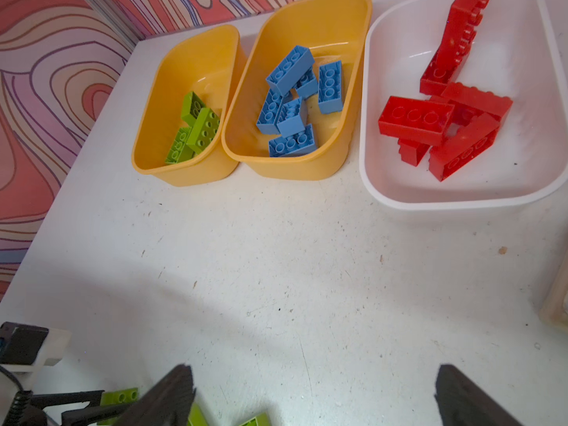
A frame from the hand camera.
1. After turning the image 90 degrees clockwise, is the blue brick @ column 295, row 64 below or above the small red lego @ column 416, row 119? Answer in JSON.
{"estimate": "above"}
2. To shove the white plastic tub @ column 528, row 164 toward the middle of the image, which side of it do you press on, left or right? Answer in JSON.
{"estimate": "right"}
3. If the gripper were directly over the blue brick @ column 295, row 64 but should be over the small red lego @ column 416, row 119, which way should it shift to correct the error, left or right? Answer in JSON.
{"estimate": "right"}
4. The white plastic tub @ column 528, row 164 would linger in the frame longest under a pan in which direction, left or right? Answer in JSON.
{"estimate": "right"}
